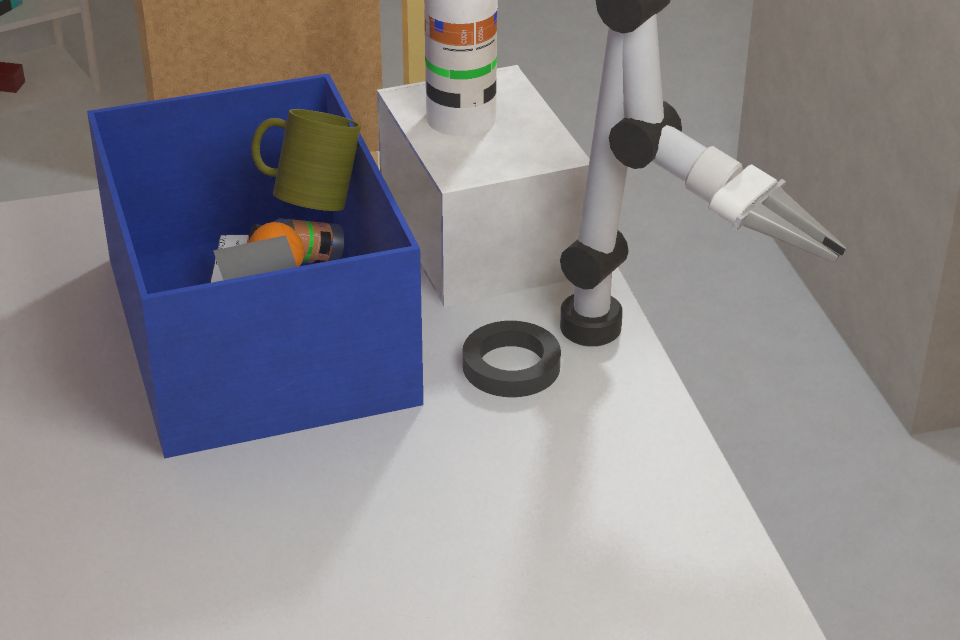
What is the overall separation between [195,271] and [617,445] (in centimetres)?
61.0

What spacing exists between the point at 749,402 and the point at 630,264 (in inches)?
18.48

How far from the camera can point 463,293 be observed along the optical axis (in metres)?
2.181

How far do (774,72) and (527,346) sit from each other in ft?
5.082

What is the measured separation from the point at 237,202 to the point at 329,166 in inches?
9.88

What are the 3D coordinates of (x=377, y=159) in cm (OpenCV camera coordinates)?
(-13.6, -21.3, 234.8)

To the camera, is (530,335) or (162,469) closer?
(162,469)

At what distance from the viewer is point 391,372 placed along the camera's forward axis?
78.32 inches

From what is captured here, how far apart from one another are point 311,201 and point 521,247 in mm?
276

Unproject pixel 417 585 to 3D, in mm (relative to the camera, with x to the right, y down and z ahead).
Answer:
(-64, 271, 1805)

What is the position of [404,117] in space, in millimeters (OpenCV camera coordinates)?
(-95, -255, 2222)

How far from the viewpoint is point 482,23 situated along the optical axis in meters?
2.102

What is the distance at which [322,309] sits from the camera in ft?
6.256

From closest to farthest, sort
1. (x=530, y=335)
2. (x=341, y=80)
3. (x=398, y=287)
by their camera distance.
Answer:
(x=398, y=287) → (x=530, y=335) → (x=341, y=80)

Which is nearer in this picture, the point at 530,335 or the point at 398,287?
the point at 398,287

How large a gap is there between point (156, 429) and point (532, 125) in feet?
1.983

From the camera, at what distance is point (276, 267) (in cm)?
196.4

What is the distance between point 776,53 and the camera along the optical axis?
11.327ft

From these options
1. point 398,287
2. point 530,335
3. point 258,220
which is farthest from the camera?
point 258,220

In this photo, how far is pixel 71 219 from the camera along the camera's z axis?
7.660 ft

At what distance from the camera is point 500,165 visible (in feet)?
6.997

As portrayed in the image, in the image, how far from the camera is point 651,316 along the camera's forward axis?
3.410 metres

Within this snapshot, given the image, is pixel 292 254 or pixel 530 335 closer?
pixel 292 254
